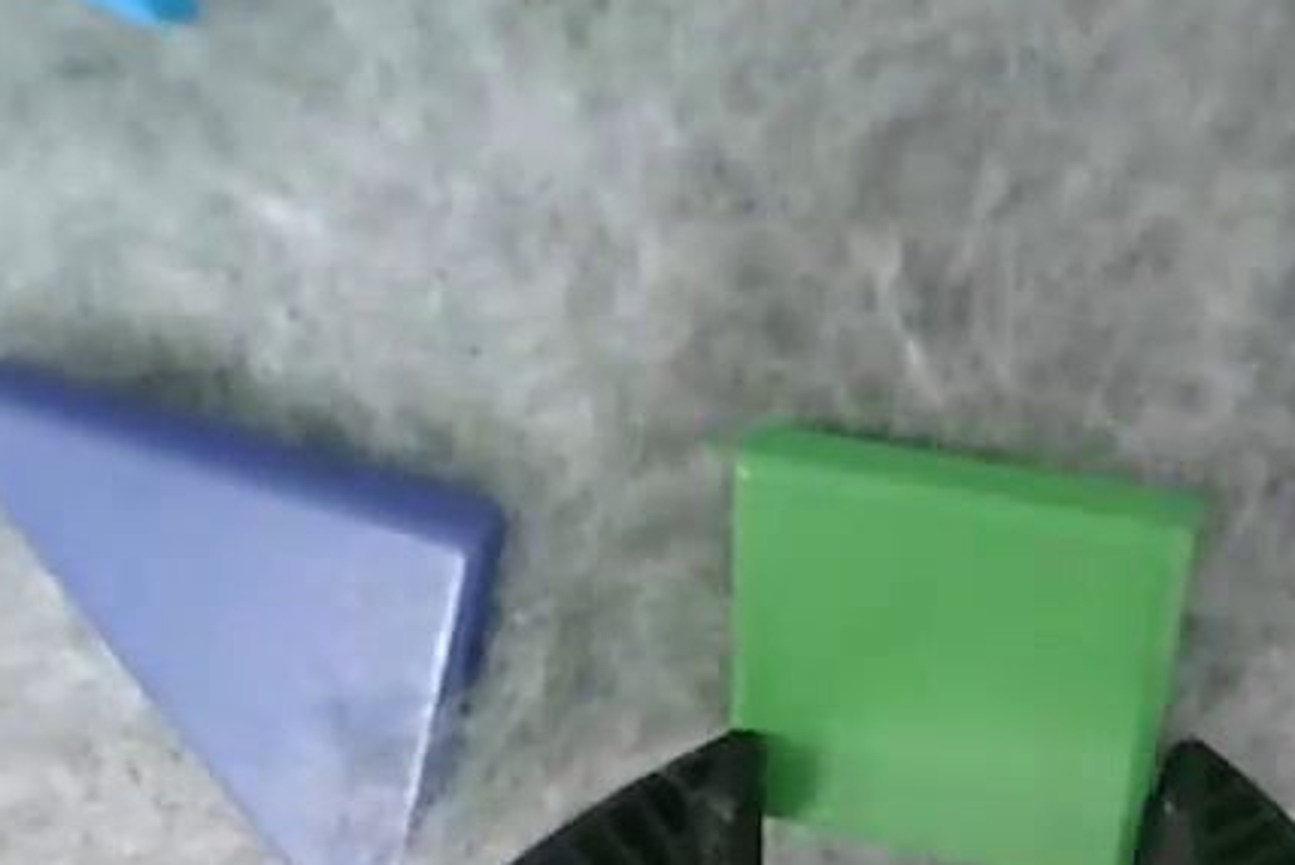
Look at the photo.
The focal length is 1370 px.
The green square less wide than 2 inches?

Yes

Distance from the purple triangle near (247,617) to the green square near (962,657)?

About 2.3 inches.

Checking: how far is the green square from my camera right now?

4.2 inches, roughly.

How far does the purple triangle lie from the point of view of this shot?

4.5 inches or so.

